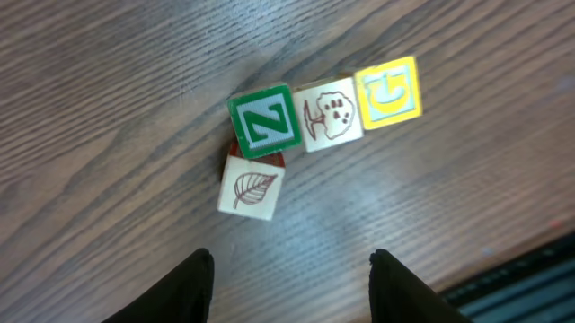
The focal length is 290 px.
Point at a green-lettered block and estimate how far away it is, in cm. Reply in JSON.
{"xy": [262, 111], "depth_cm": 13.7}
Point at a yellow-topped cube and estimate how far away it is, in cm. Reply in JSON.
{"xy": [386, 82], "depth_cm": 13.8}
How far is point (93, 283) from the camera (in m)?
0.188
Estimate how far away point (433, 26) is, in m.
0.162
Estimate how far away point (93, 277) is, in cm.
18.7
